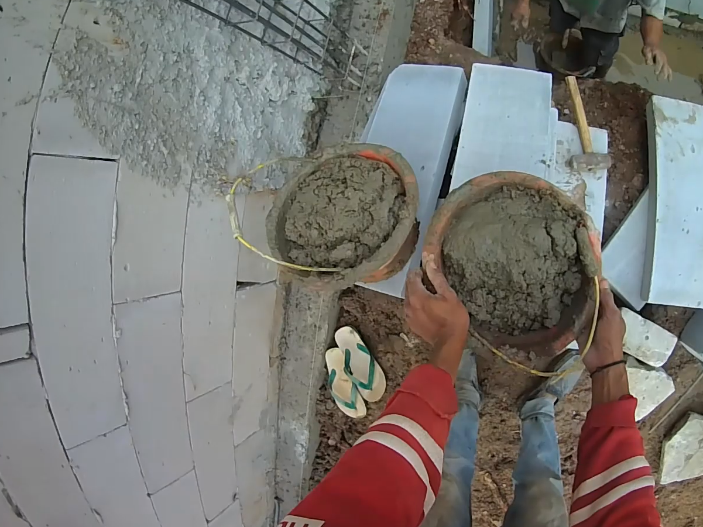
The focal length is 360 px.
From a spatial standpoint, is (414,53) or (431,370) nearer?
(431,370)

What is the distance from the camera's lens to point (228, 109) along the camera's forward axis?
782mm

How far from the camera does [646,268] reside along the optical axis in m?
0.732

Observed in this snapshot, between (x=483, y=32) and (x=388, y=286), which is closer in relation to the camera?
(x=388, y=286)

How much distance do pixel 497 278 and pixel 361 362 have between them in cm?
79.6

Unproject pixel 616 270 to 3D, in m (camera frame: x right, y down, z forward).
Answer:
(0.748, 0.038, 0.824)

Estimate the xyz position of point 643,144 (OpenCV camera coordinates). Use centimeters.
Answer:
(95.3, -38.0, 84.5)

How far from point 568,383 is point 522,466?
362mm

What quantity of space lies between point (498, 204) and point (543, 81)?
419 mm

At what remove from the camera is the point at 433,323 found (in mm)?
510

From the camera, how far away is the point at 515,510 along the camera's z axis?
55.1cm

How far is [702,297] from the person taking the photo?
615mm

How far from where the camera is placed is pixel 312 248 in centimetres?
68.0

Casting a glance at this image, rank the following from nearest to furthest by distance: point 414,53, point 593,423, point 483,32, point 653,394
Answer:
point 593,423
point 653,394
point 414,53
point 483,32

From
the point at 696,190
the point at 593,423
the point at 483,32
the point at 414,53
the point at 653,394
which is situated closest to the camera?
the point at 593,423

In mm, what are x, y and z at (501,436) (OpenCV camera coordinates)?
(507, 631, 1093)

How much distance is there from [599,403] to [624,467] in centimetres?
11.5

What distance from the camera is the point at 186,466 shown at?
96.4 centimetres

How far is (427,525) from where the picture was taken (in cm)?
52.8

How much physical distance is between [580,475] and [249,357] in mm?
1056

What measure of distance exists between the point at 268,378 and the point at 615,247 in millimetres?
1281

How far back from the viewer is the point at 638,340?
70.9 cm

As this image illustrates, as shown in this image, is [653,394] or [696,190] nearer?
[696,190]
